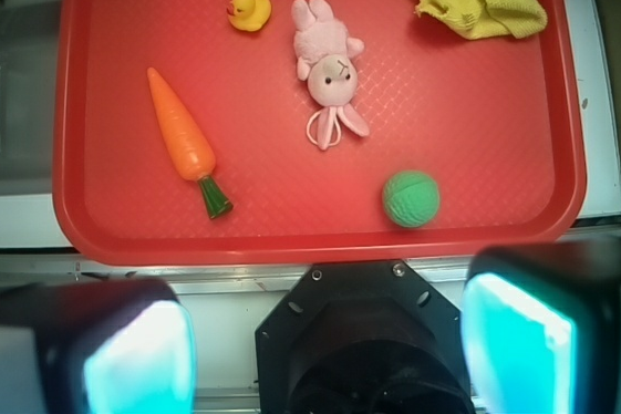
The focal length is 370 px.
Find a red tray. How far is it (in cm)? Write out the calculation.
Location: (548, 104)
Edge pixels: (57, 85), (572, 65)
Size in pixels = √((572 − 57)² + (85 − 65)²) = 515 px
Actual size ≈ 40.1 cm
Distance from the camera = focal length × actual size / size in pixels = 370 × 40.1 / 515 = 28.8 cm
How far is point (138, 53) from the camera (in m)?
0.285
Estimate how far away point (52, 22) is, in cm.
29.1
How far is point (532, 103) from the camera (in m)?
0.284
